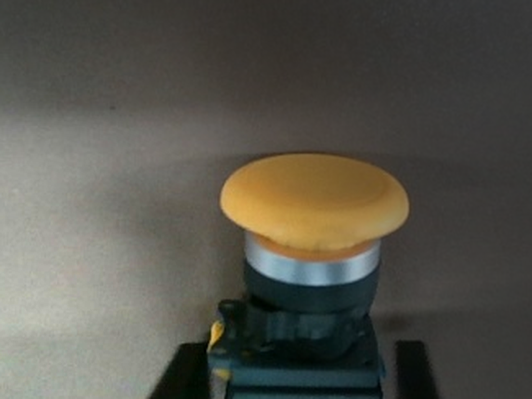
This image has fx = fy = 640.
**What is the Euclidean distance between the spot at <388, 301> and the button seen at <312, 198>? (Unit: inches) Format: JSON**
{"estimate_in": 1.7}

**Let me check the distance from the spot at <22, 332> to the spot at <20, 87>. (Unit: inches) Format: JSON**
{"estimate_in": 2.3}

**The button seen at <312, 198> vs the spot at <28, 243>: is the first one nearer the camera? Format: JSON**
{"estimate": true}

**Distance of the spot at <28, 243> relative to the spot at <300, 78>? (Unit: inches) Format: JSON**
{"estimate_in": 2.9}

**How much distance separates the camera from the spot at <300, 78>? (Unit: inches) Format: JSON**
{"estimate_in": 5.5}

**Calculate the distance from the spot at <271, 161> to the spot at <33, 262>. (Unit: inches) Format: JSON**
{"estimate_in": 2.4}

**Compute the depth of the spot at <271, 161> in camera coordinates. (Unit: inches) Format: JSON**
{"estimate_in": 5.6}

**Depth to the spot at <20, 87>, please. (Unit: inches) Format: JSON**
{"estimate_in": 5.6}

